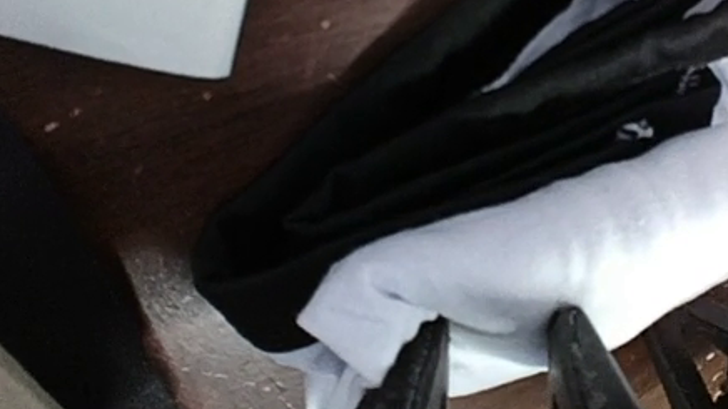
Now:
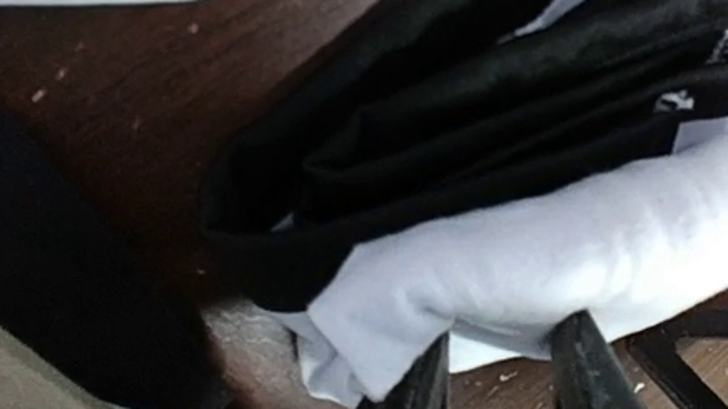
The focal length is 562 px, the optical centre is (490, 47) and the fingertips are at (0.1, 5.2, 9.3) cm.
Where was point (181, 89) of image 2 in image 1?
[185, 146]
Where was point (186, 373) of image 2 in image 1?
[144, 395]
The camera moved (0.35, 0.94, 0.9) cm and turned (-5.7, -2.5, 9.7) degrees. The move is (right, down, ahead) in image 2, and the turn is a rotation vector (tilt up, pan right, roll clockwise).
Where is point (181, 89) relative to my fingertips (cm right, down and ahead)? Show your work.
In image 1: (185, 146)
Lens distortion: significant, but it mostly cancels in the depth
With the camera's turn undone = (185, 146) rotated by (5.7, 2.5, -9.7) degrees = (236, 134)
Disparity in x = 236 - 181 = 55 px
Pixels from centre = 236 - 490 = -254 px
Depth = (focal length × move right - pixels from centre × move ahead) / disparity = (562 × 0.35 - (-254) × 0.9) / 55 = (196.7 - (-228.6)) / 55 = 425.3 / 55 = 7.7 cm
Right of the camera ≈ -4.8 cm
Down from the camera ≈ 0.6 cm
From the fingertips = (right, down, depth) - fingertips = (-4.8, 0.6, 7.7) - (0.1, 5.2, 9.3) = (-4.9, -4.6, -1.6) cm
Between the fingers? no
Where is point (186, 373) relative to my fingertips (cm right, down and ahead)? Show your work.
In image 1: (144, 395)
Lens distortion: too large to triangulate
Depth by eye ≈ 7.9 cm
Right of the camera ≈ -5.5 cm
Down from the camera ≈ 5.9 cm
From the fingertips = (right, down, depth) - fingertips = (-5.5, 5.9, 7.9) - (0.1, 5.2, 9.3) = (-5.6, 0.7, -1.4) cm
Between the fingers? no
